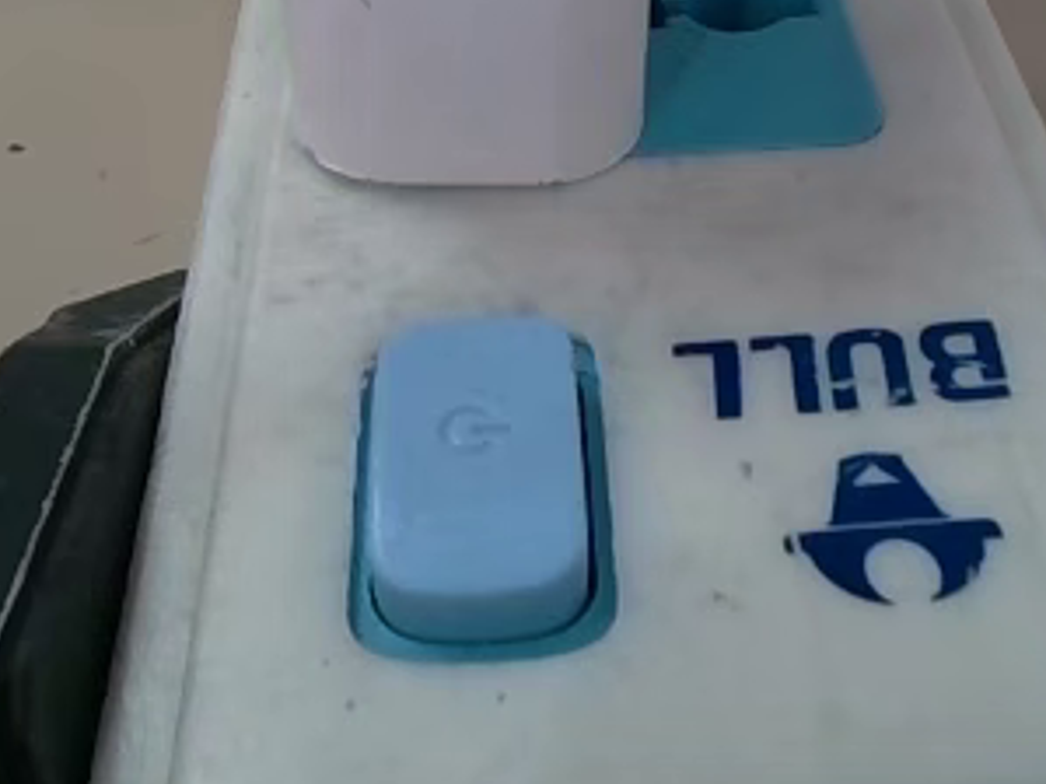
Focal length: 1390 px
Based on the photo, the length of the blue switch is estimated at two centimetres.
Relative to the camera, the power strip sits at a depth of seven centimetres.
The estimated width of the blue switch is one centimetre.
